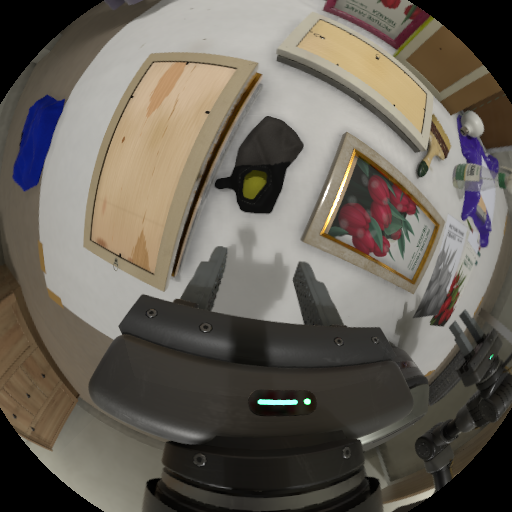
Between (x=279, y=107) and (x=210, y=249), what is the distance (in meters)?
0.27

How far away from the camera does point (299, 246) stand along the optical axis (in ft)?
0.96

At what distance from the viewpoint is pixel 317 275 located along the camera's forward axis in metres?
0.31

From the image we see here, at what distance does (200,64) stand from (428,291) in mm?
706

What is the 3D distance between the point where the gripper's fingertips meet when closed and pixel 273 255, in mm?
148

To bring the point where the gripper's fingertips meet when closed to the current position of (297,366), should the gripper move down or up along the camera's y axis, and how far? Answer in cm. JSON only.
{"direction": "down", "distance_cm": 2.8}

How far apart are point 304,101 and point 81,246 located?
1.840 feet

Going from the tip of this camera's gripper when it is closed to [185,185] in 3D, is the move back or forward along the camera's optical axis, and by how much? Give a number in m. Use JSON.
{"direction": "forward", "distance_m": 0.041}

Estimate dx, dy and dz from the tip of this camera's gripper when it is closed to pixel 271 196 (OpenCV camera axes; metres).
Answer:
(0.018, -0.094, 0.099)

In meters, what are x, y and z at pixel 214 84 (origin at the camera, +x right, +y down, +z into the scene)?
(-0.053, -0.221, 0.151)

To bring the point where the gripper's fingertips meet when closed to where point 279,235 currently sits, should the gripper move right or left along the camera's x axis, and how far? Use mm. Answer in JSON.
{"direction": "right", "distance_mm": 33}

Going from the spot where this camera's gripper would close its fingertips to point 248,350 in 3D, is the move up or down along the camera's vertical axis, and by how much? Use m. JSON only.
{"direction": "down", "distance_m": 0.023}

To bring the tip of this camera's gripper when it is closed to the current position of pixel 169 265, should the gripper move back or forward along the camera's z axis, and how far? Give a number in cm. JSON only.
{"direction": "forward", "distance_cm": 7.4}

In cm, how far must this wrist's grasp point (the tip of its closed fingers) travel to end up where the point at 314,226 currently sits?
15.1

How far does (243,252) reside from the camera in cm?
29.7

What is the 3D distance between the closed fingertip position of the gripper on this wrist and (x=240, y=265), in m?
0.15

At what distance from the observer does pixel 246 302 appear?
0.33 meters

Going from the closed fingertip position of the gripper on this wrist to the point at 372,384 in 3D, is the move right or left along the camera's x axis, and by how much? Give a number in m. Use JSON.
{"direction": "right", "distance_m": 0.035}

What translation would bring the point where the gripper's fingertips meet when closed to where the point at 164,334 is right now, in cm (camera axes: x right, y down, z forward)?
(-3.4, 1.8, -10.4)

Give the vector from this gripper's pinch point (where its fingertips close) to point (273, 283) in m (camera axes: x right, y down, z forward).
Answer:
(0.026, 0.042, 0.163)
